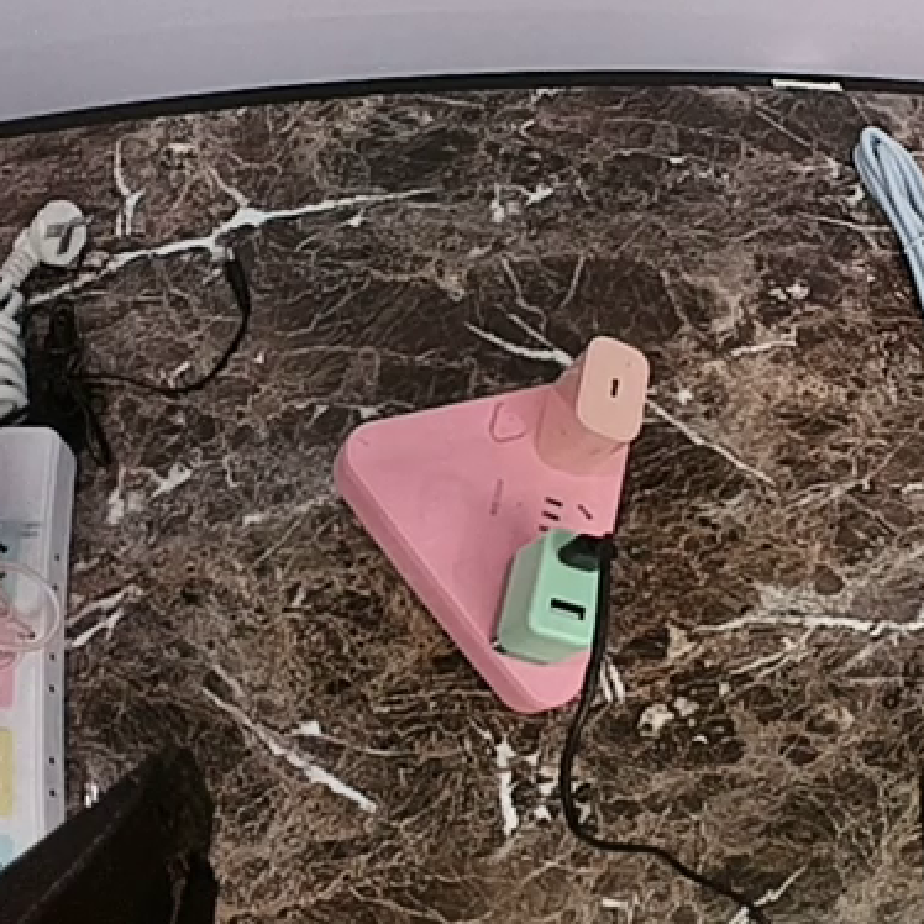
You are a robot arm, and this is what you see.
<question>If the peach plug seen at [596, 401] were nudged slightly to the right in the image, would the gap between it and the pink triangular socket in the photo shrink?</question>
<answer>no</answer>
<question>In the horizontal range covered by the pink triangular socket and the peach plug seen at [596, 401], is the peach plug seen at [596, 401] at the right or left end?</question>
<answer>right</answer>
<question>Trimming the picture strip by strip from its top, does the peach plug seen at [596, 401] survive longer than the green plug seen at [552, 596]?</question>
<answer>no</answer>
<question>If the photo were rotated 90 degrees clockwise, which would be further right: the green plug seen at [552, 596] or the peach plug seen at [596, 401]?</question>
<answer>the peach plug</answer>
